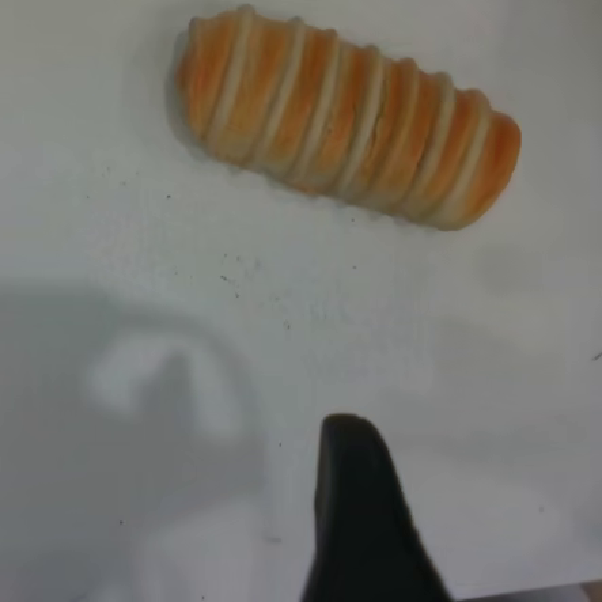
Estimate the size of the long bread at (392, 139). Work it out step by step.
Real span ≈ 13.4 cm
Edges: (179, 60), (509, 183)
Apparent span = √((509 − 179)² + (183 − 60)²) = 352 px
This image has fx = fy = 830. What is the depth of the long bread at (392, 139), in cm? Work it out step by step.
Distance = focal length × real span / apparent span = 830 × 13.4 / 352 = 31.6 cm
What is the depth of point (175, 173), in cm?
32.9
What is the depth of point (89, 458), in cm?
31.1
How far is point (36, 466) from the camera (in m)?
0.307
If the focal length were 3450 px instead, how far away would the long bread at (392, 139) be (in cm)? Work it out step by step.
Distance = focal length × real span / apparent span = 3450 × 13.4 / 352 = 131.3 cm
